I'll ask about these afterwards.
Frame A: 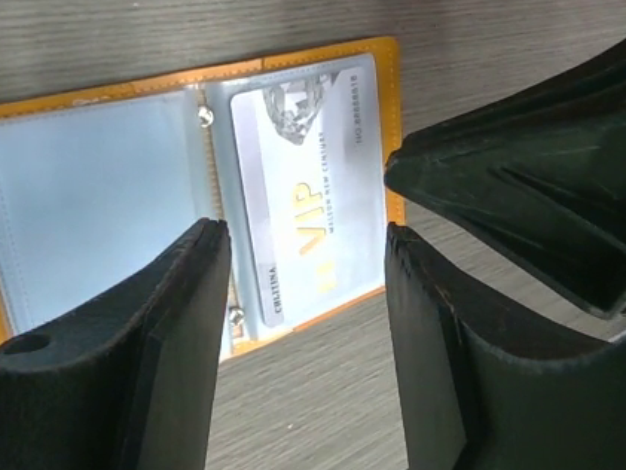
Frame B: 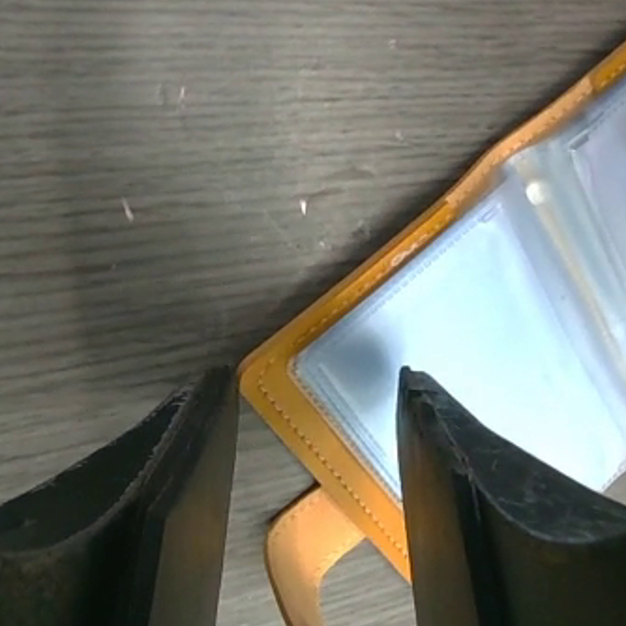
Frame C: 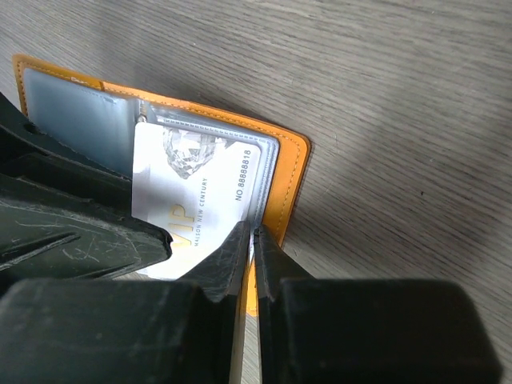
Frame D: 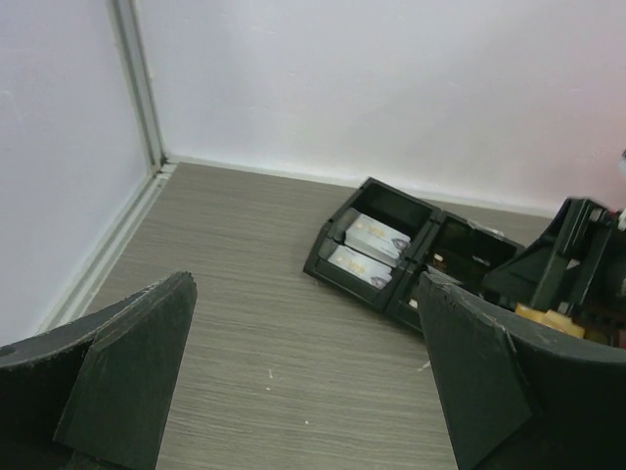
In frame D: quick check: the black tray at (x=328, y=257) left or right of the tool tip right
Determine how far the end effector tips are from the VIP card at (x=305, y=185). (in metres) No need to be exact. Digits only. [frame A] 0.06
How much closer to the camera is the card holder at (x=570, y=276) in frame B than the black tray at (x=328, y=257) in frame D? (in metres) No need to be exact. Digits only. 0.38
